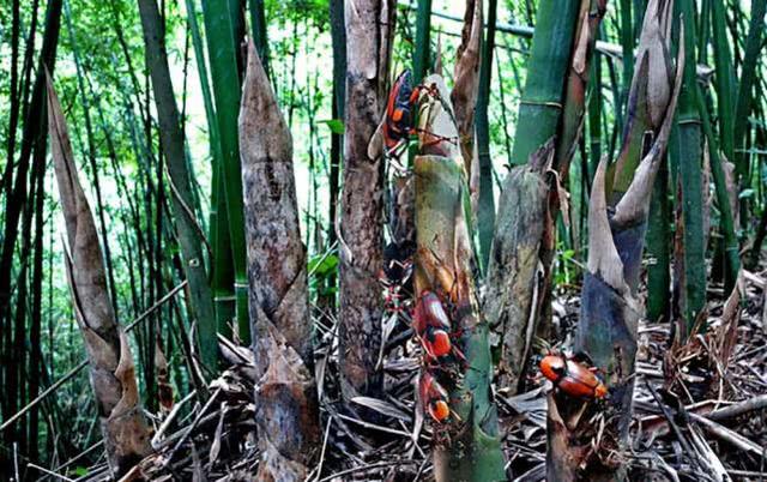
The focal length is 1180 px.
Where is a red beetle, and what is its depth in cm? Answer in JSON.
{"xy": [399, 110], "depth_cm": 78.0}
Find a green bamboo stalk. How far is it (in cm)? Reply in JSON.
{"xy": [453, 284], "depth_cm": 70.1}
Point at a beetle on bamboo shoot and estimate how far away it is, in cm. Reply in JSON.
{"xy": [573, 377], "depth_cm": 67.9}
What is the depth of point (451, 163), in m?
0.71
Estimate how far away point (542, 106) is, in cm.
84.0
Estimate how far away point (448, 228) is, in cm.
70.3
